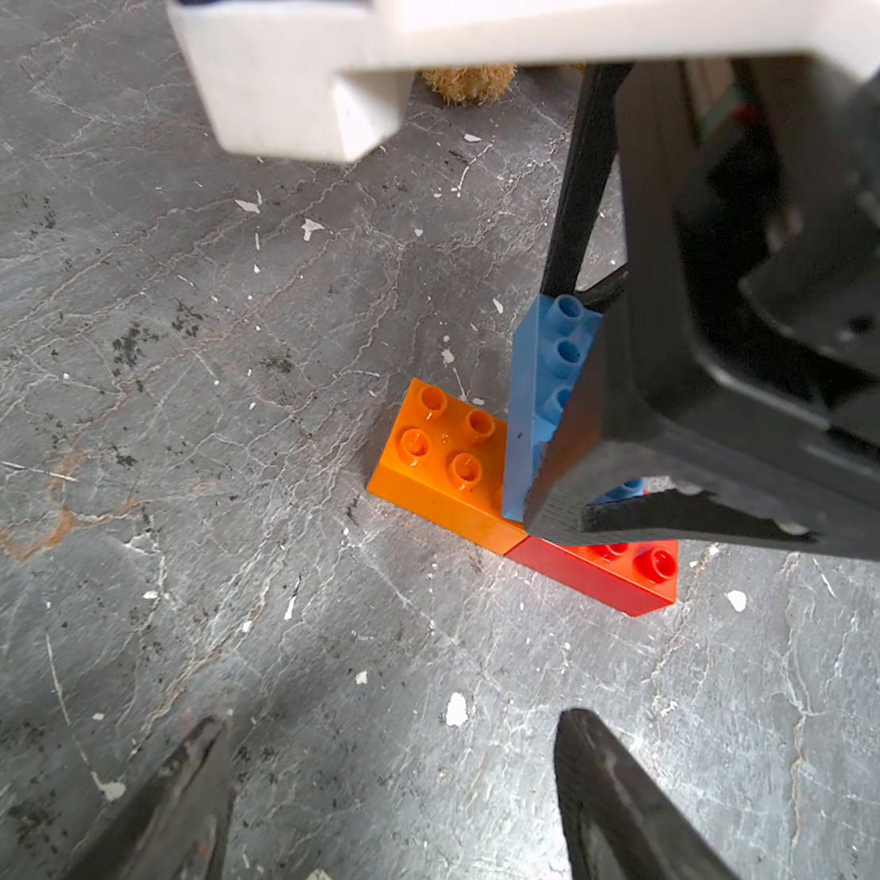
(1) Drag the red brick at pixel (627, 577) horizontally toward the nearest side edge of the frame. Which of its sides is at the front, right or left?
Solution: right
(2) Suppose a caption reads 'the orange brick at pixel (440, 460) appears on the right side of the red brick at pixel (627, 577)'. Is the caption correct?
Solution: no
